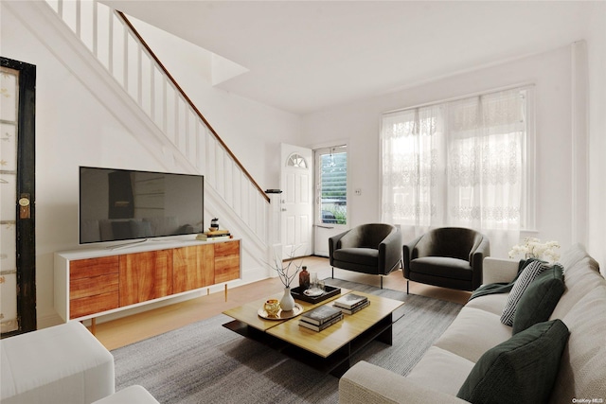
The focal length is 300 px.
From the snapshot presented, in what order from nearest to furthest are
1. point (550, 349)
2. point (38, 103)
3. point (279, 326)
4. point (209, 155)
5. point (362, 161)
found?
point (550, 349)
point (279, 326)
point (38, 103)
point (209, 155)
point (362, 161)

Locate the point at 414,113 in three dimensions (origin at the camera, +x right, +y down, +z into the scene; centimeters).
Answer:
(170, -136, 451)

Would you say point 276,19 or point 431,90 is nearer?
point 276,19

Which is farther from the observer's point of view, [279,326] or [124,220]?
[124,220]

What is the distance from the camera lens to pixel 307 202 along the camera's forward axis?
586cm

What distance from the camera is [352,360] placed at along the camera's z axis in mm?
2109

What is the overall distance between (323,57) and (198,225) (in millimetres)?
2495

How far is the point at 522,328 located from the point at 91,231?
3.15m

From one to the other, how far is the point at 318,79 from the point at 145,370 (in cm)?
392

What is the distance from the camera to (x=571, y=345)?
0.92m

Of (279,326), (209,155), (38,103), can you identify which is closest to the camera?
(279,326)

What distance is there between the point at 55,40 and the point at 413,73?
157 inches

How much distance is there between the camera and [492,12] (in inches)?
107

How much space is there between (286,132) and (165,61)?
2.40 m

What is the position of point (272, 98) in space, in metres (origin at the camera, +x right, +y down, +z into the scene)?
(-0.53, -1.78, 5.09)

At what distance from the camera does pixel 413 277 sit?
3.46m

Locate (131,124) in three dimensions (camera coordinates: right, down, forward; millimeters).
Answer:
(-1813, -819, 3119)

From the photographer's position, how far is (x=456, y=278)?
10.3 ft

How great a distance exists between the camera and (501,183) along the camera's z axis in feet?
12.2

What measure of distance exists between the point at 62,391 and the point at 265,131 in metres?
4.68

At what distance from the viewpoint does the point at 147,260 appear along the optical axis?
2.73 m

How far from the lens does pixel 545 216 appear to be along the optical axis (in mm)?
3500

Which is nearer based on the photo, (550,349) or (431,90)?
(550,349)
